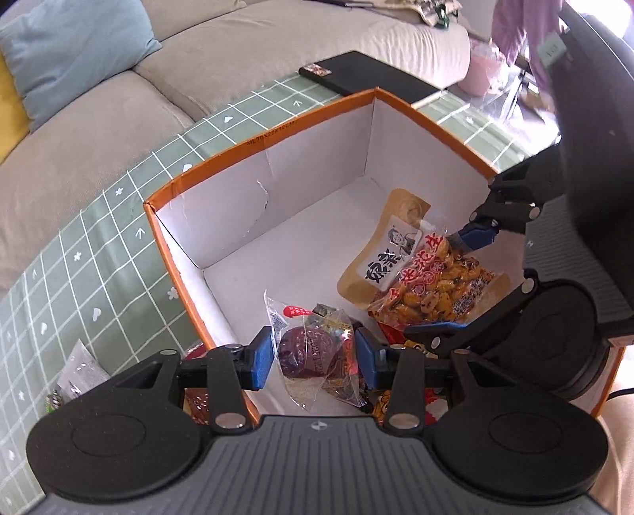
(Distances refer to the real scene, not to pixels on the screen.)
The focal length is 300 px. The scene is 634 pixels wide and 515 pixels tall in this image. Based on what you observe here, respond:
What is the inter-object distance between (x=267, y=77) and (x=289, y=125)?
0.349 metres

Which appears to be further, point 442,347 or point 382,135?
point 382,135

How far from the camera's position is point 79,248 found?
294 millimetres

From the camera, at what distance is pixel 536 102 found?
4.189 ft

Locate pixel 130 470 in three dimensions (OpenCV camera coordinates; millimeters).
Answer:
(-36, 40, 37)

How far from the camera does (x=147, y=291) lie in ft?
0.871

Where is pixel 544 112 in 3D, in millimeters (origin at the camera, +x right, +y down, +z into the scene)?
(1419, -954, 1256)

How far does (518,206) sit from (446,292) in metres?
0.080

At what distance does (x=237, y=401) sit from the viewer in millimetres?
68

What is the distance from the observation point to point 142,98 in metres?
0.456

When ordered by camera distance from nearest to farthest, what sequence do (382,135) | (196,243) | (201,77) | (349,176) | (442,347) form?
(442,347)
(196,243)
(382,135)
(349,176)
(201,77)

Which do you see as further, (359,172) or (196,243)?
(359,172)

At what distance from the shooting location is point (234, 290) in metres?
0.263

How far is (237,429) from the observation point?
58 mm

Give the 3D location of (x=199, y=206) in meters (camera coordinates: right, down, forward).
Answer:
(-0.089, -0.043, 0.207)

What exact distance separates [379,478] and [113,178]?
0.485 metres

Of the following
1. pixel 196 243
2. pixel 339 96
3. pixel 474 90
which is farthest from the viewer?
pixel 474 90

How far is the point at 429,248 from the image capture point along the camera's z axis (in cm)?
18.9

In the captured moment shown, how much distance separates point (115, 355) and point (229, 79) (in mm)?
488

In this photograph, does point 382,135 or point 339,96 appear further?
point 339,96

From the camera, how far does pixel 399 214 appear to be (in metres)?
0.193

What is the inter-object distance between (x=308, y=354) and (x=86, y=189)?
0.453 metres

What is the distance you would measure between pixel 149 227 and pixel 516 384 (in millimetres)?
354
